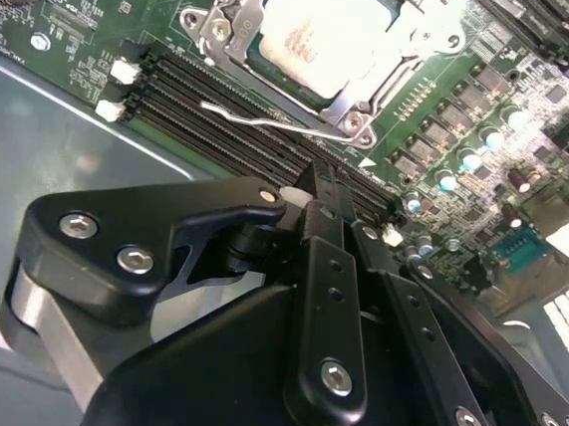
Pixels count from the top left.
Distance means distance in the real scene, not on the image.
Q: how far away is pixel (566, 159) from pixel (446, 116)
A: Straight line: 6.9 cm.
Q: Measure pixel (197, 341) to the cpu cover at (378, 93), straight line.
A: My estimate is 13.9 cm.
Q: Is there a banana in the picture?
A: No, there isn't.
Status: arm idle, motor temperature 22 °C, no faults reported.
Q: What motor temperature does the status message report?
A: 22 °C
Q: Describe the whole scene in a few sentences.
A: A black robotic gripper with silver screws reaches in from the bottom of the view over a green computer circuit board. The board has a row of long black memory slots, a metal processor socket with a silvery chip, and many small components. A smooth grey surface lies to the left of the board.
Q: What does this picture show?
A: It shows a black mechanical gripper positioned over a green computer motherboard with memory slots and a processor socket.
